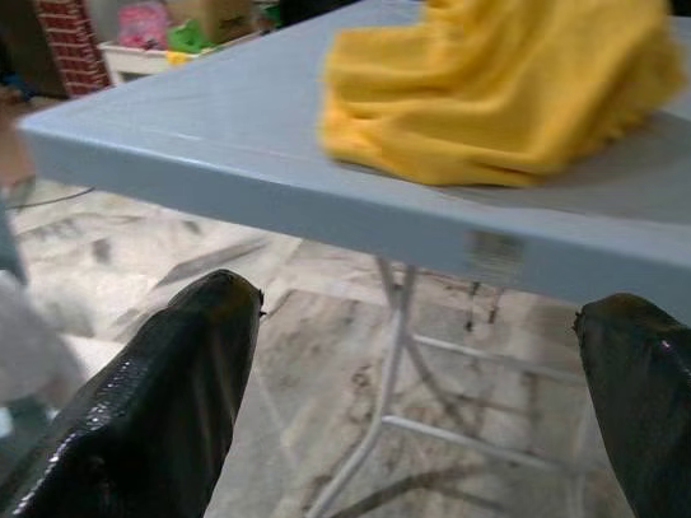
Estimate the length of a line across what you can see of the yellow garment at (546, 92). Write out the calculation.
Physical size ≈ 24.0 cm
Edge pixels: (326, 92), (675, 92)
Size in the image = 675 - 326 = 349 px
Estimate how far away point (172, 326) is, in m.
0.07
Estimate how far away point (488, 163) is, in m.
0.31
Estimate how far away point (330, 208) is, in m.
0.33
